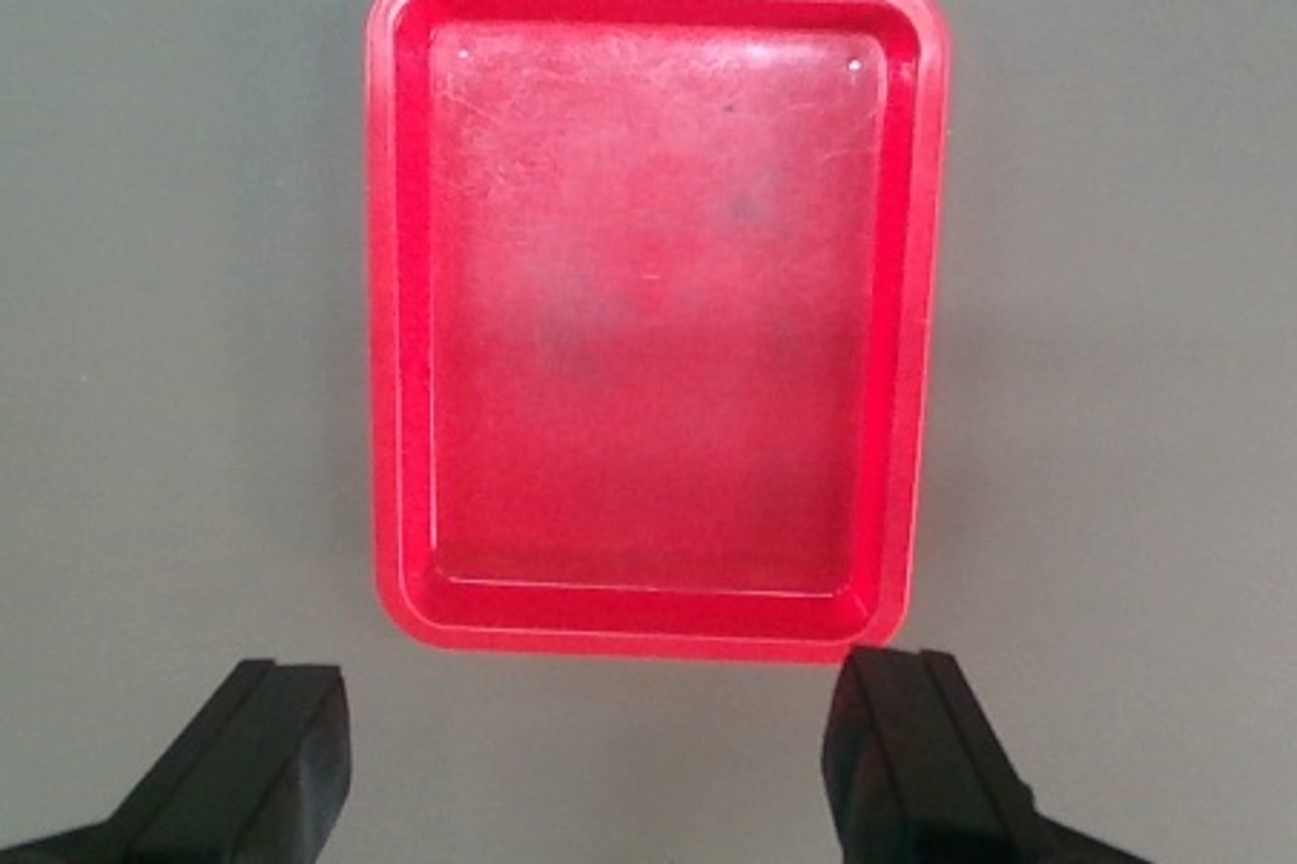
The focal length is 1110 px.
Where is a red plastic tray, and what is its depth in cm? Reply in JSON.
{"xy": [655, 179], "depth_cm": 54.0}
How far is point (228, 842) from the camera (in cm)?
14.2
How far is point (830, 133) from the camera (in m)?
0.53
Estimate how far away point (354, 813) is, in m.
0.61
